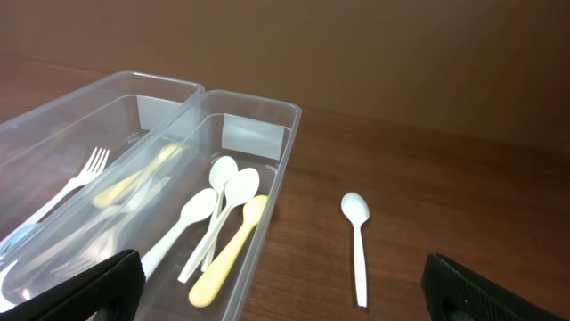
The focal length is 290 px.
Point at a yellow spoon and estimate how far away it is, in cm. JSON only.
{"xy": [171, 151], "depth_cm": 36.9}
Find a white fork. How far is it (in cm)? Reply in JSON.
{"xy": [98, 160], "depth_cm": 39.2}
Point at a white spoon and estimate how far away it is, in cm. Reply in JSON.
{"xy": [354, 208], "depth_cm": 37.5}
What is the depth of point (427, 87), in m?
0.575
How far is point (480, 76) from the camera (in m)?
0.549
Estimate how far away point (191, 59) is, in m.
0.605
